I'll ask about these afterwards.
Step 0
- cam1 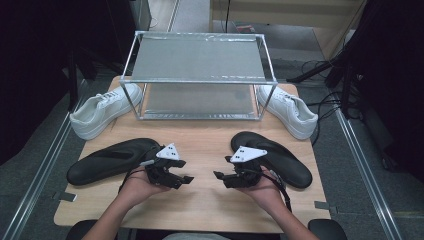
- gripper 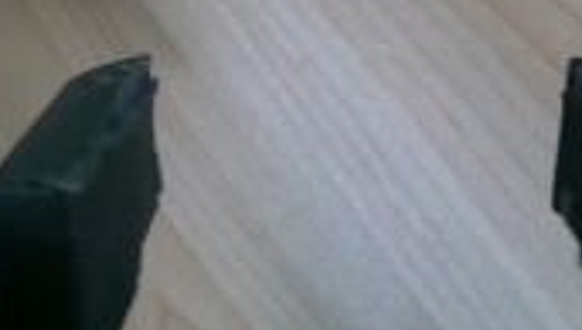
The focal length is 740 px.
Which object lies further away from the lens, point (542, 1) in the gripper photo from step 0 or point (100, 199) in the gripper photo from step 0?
Point (542, 1) in the gripper photo from step 0

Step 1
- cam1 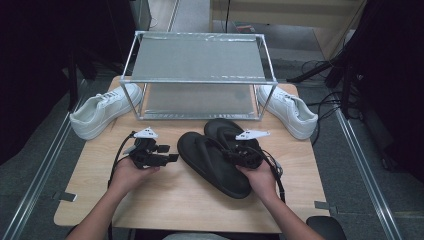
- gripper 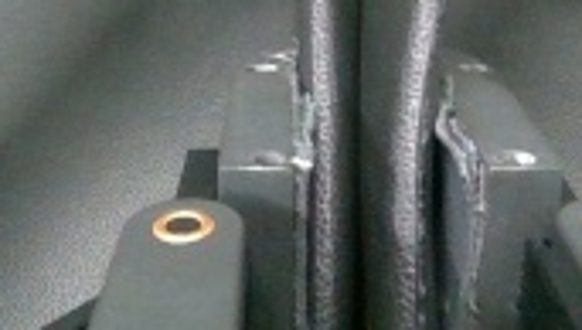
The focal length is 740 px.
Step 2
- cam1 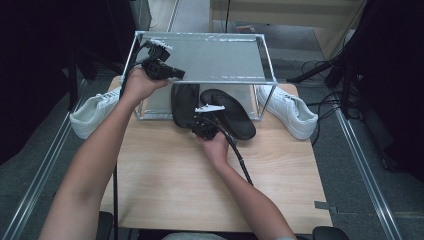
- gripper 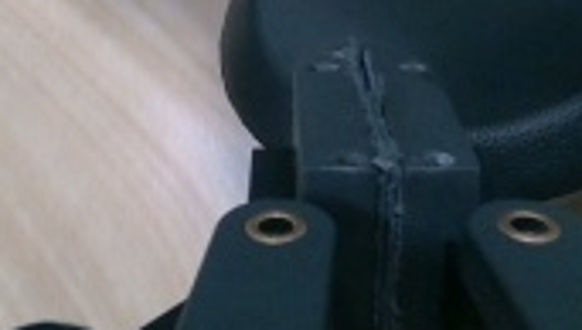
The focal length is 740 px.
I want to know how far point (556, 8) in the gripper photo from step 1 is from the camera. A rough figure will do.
0.14 metres

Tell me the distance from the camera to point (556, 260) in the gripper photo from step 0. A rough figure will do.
0.16 metres

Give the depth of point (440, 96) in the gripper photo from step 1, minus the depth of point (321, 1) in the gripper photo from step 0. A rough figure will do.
-0.11 metres

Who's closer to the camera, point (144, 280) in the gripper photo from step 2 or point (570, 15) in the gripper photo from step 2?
Point (570, 15) in the gripper photo from step 2

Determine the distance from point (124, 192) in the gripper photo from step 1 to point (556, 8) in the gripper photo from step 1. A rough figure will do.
0.09 metres

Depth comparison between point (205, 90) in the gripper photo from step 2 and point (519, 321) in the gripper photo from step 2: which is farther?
Point (205, 90) in the gripper photo from step 2

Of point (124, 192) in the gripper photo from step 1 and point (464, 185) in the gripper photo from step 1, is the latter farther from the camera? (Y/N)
N

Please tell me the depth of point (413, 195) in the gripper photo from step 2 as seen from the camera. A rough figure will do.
0.08 metres

